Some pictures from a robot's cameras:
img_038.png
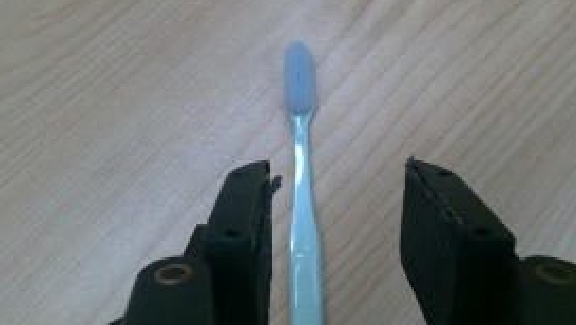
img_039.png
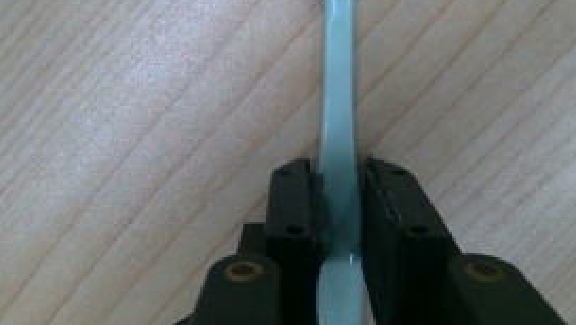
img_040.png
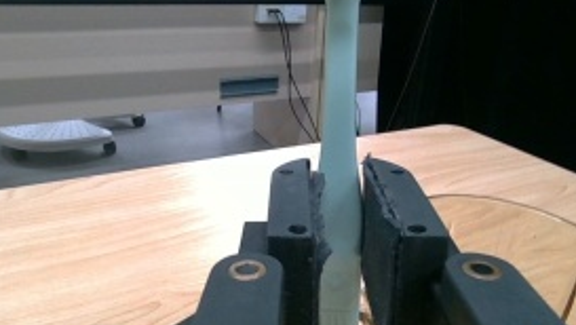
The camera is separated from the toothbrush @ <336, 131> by 0.102 meters.
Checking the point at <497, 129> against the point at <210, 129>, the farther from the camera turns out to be the point at <210, 129>.
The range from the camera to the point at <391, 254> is 0.079 meters.
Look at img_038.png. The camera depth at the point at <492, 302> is 0.072 meters.
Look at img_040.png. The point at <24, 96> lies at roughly 1.275 meters from the camera.
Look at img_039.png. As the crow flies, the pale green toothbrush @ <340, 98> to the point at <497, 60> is 0.036 meters.
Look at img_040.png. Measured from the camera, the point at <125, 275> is 0.277 meters away.
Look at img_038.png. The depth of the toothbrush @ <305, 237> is 0.182 meters.
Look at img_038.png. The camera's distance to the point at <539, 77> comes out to 0.183 meters.
